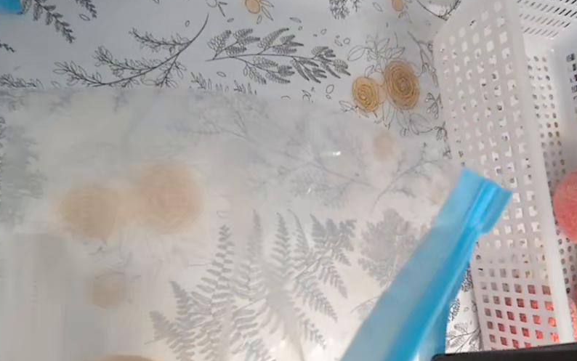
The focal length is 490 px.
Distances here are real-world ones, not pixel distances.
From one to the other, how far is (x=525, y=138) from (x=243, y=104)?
7.37 inches

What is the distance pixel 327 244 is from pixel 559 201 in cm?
26.6

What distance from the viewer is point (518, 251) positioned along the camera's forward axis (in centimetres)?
33.9

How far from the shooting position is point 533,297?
12.90 inches

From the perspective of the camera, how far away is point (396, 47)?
0.41 metres

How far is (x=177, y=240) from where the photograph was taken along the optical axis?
0.29 meters

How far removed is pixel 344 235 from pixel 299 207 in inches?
1.58

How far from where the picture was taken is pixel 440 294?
0.09 metres

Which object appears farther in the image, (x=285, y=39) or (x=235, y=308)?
(x=285, y=39)

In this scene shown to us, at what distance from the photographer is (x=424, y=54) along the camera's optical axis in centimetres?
42.3

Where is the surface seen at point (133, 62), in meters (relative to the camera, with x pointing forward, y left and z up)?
(0.297, 0.086, 0.061)

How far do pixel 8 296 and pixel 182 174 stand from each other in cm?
10.6

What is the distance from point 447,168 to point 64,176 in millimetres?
293

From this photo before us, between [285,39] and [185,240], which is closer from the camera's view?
[185,240]

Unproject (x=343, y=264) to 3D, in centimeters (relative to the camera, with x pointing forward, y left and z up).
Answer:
(34.4, -4.1, -5.7)

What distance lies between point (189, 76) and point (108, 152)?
0.219 ft

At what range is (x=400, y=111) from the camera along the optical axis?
39.6 centimetres

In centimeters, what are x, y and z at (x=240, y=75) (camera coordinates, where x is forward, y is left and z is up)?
(33.0, 2.8, 6.3)

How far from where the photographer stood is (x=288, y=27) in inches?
13.97

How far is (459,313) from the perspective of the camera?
0.39m
